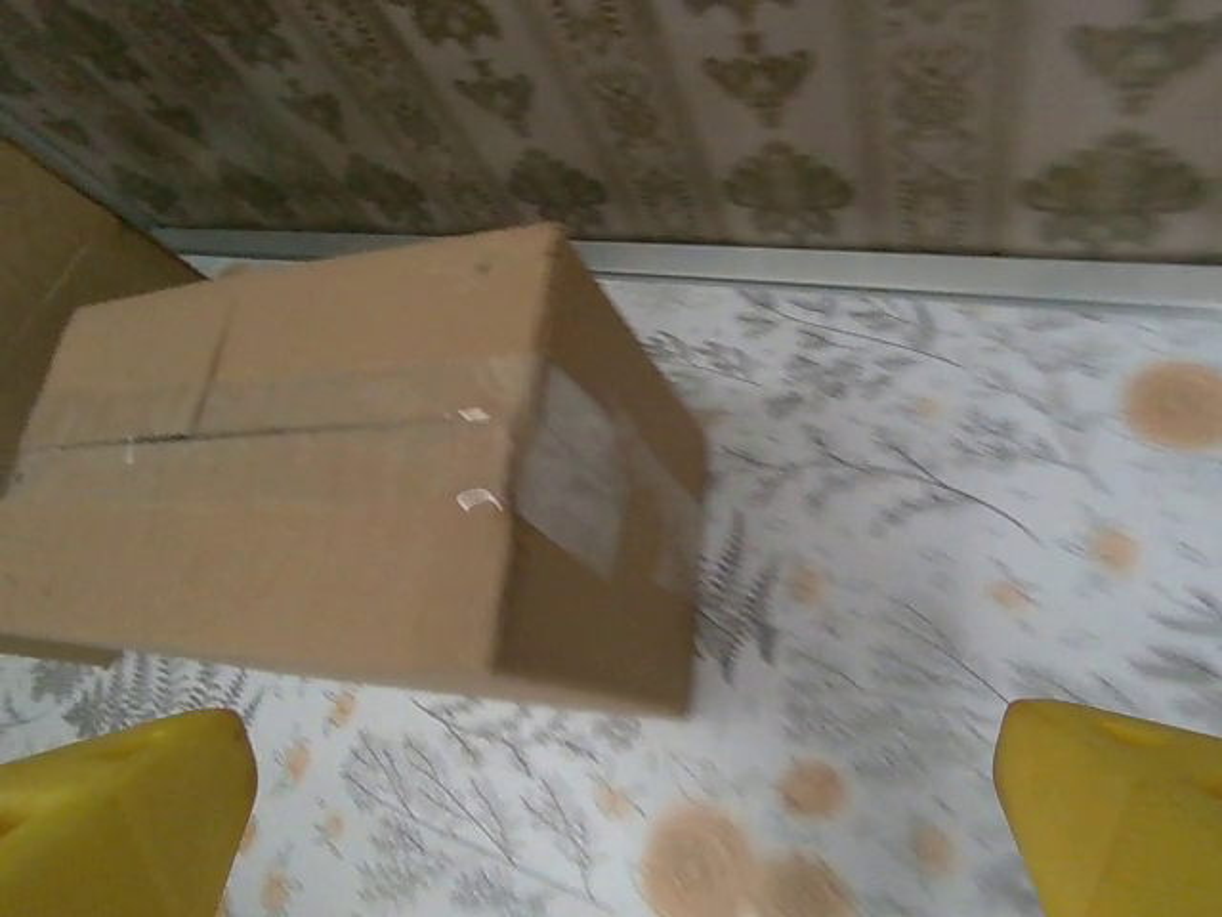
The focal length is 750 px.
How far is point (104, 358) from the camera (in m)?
0.292
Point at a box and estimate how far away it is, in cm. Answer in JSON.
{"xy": [405, 467], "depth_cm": 21.2}
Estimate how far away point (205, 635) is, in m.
0.217
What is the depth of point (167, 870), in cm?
7.7
